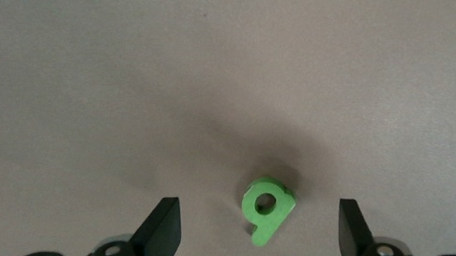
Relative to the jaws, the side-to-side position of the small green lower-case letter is 3 millimeters to the right.
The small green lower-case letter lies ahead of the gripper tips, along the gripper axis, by 11 millimeters.
